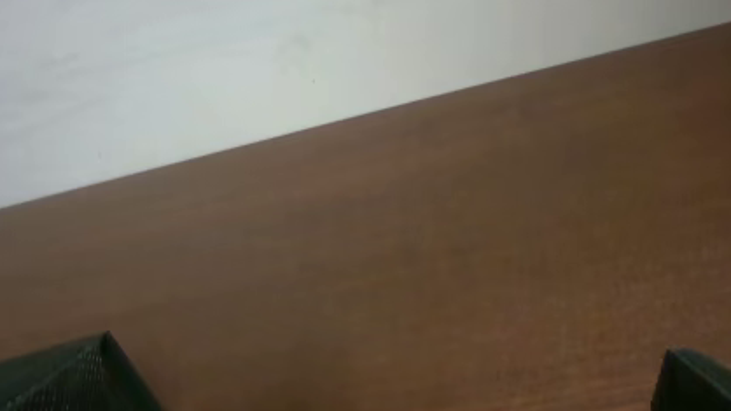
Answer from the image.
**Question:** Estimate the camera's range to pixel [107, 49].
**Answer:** 23.2 in

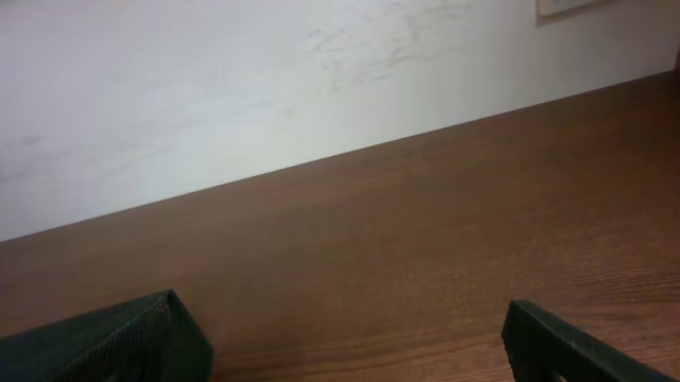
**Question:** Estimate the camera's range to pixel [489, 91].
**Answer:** 22.9 in

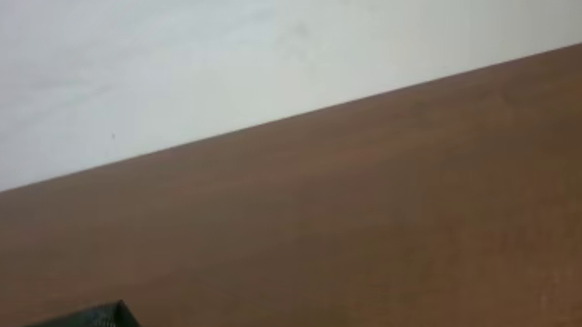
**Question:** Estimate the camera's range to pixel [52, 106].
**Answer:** 26.8 in

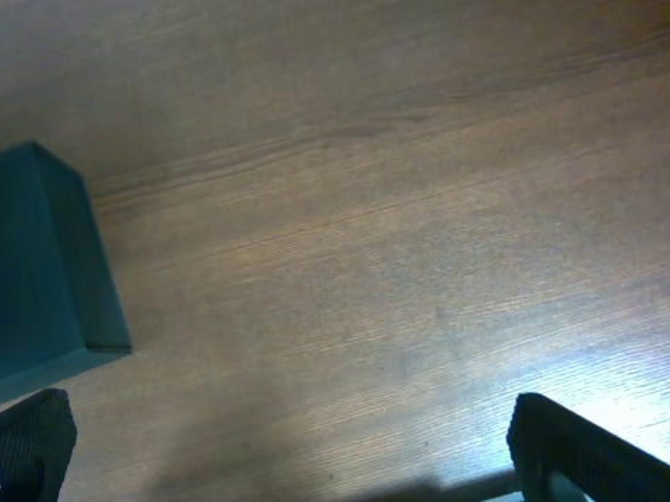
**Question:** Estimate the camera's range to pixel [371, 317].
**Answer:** 15.8 in

